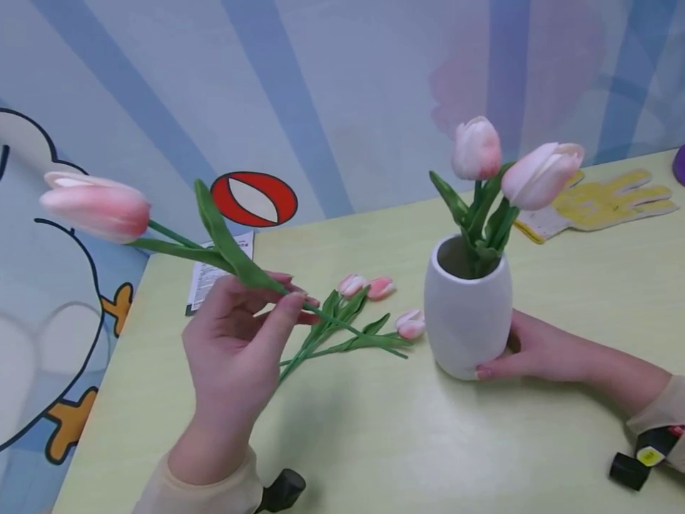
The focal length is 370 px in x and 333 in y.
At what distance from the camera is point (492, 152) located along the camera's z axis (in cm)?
23.3

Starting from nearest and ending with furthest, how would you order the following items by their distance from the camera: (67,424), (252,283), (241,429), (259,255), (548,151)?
1. (548,151)
2. (252,283)
3. (241,429)
4. (67,424)
5. (259,255)

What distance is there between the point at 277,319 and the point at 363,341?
0.253 meters

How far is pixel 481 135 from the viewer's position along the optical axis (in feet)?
0.749

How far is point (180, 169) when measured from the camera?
594 millimetres

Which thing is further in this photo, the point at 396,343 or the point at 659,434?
the point at 396,343

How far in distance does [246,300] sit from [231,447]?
0.410ft

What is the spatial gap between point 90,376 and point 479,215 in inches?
23.22

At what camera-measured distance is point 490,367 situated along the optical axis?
1.195ft

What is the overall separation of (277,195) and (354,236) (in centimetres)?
15.0

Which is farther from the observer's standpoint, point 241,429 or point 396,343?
point 396,343

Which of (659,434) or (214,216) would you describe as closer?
(214,216)

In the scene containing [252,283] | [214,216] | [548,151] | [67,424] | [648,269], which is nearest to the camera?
[548,151]

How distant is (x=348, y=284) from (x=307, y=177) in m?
0.204

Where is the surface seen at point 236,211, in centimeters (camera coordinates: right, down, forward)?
(-18.3, -8.7, 65.9)

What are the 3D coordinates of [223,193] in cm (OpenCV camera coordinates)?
(-19.5, -11.6, 62.4)

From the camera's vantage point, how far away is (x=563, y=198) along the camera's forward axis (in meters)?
0.561

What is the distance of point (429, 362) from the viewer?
46.6cm

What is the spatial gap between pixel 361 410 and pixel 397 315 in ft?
0.479

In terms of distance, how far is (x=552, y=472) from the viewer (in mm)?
359

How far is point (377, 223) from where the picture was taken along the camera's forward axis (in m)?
0.626

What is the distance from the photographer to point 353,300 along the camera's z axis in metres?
0.529

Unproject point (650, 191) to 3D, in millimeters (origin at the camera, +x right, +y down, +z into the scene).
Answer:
(473, -111, 533)
